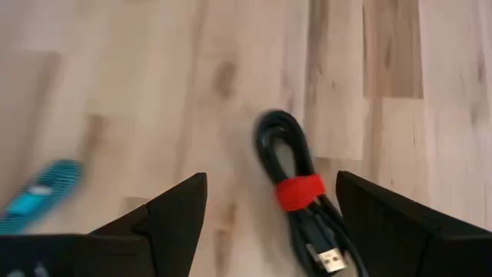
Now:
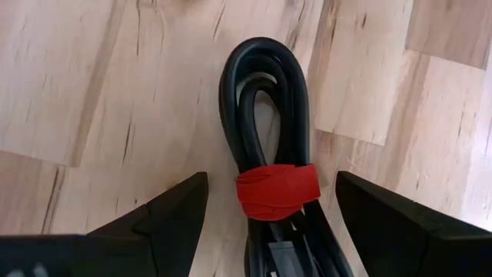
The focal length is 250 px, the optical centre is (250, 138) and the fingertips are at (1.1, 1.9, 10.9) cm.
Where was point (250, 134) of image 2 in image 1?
[275, 162]
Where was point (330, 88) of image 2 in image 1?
[319, 129]
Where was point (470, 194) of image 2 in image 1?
[432, 183]
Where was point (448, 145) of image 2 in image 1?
[408, 152]
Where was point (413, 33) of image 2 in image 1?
[367, 86]
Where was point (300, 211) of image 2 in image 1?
[314, 201]
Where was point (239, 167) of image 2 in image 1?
[273, 182]
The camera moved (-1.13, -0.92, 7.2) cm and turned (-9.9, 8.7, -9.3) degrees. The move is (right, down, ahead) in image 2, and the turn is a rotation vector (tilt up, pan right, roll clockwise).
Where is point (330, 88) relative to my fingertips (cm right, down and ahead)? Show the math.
Match in image 1: (319, 129)
Lens distortion: small
Corrected for the turn = (319, 129) rotated by (9.9, -8.7, 9.3) degrees = (284, 94)
Disparity in x = 284 - 330 = -46 px
Pixels from centre = 284 - 250 = 34 px
Depth = (focal length · move right - pixels from centre · move ahead) / disparity = (250 · (-1.13) - 34 · 7.2) / (-46) = (-282.5 - 244.8) / (-46) = -527.3 / (-46) = 11.5 cm
Right of the camera = (x - centre x) · depth / focal length = (330 - 250) · 11.5 / 250 = 3.7 cm
Down from the camera = (y - centre y) · depth / focal length = (88 - 138) · 11.5 / 250 = -2.3 cm
Offset = (right, down, depth) - fingertips = (3.7, -2.3, 11.5) - (1.1, 1.9, 10.9) = (2.6, -4.2, 0.6) cm
Between the fingers? no
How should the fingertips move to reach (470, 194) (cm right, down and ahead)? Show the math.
Match in image 1: (432, 183)
Lens distortion: small
Corrected for the turn = (432, 183) rotated by (9.9, -8.7, 9.3) degrees = (371, 160)
Disparity in x = 371 - 470 = -99 px
Pixels from centre = 371 - 250 = 121 px
Depth = (focal length · move right - pixels from centre · move ahead) / disparity = (250 · (-1.13) - 121 · 7.2) / (-99) = (-282.5 - 871.2) / (-99) = -1153.7 / (-99) = 11.7 cm
Right of the camera ≈ 10.5 cm
Down from the camera ≈ 2.6 cm
Offset = (right, down, depth) - fingertips = (10.5, 2.6, 11.7) - (1.1, 1.9, 10.9) = (9.4, 0.7, 0.8) cm
Between the fingers? no
